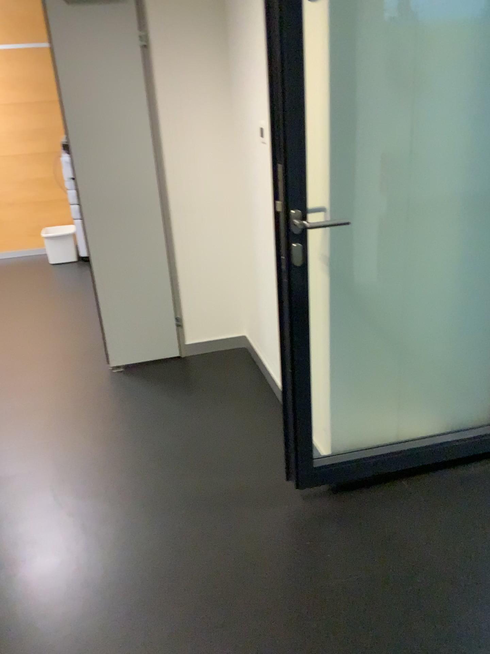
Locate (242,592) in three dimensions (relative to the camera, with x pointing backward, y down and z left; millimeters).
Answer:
(-1641, 829, 4)

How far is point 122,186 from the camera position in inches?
114

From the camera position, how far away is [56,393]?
2961 millimetres

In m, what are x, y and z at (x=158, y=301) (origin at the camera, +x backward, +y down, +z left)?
(-3.20, -0.11, 0.51)

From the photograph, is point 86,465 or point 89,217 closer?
point 86,465

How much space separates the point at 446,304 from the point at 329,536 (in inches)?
36.3

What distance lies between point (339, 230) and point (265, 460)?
3.35 ft

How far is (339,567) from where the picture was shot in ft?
5.55

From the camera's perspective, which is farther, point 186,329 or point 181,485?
point 186,329

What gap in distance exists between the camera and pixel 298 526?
1865 millimetres

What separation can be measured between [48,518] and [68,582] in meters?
0.35

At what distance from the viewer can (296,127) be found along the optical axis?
1513 millimetres

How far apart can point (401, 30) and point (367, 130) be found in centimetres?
29

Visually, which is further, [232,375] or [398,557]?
[232,375]

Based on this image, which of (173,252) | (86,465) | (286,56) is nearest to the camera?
(286,56)

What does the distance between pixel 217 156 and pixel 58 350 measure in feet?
5.33

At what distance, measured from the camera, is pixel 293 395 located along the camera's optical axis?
1869 mm

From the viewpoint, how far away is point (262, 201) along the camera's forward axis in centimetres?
252

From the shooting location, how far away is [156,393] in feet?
9.44

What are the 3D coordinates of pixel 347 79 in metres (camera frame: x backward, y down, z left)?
(-1.61, -0.72, -0.31)

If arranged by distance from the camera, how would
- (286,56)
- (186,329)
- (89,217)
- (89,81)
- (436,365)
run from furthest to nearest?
(186,329) > (89,217) > (89,81) > (436,365) > (286,56)

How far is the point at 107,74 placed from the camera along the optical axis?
106 inches

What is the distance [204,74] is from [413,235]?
5.21 feet
